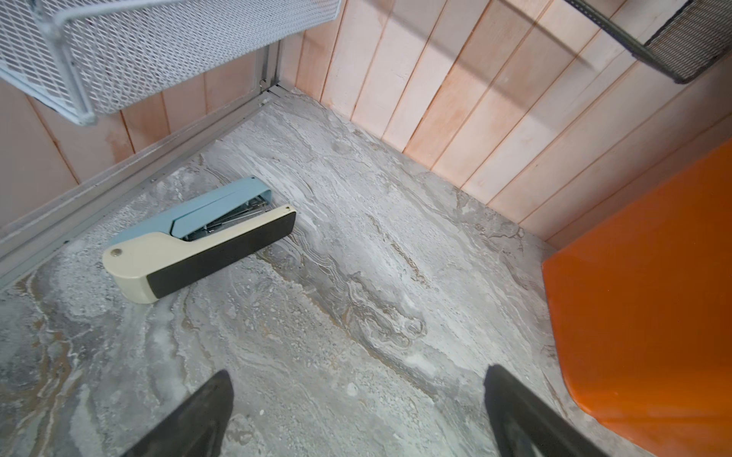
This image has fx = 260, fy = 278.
### If I wanted my jaws lined up with the orange bin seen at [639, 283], how far would I slide sideways?
332 mm to the right to line up with the orange bin.

### What advance is still needed to bring the fingertips level with the orange bin?
That'd be 180 mm.

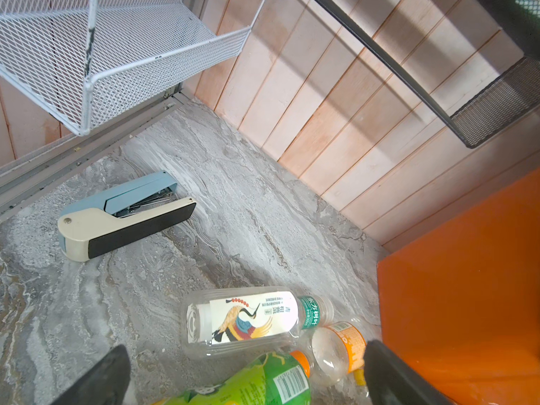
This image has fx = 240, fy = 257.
### If I wanted my jaws lined up with the white-capped bottle seen at [231, 320], how far would I slide sideways?
13 mm to the left to line up with the white-capped bottle seen at [231, 320].

### What advance is still needed to bring the fingertips level with the white-capped bottle seen at [231, 320]?
That'd be 108 mm.

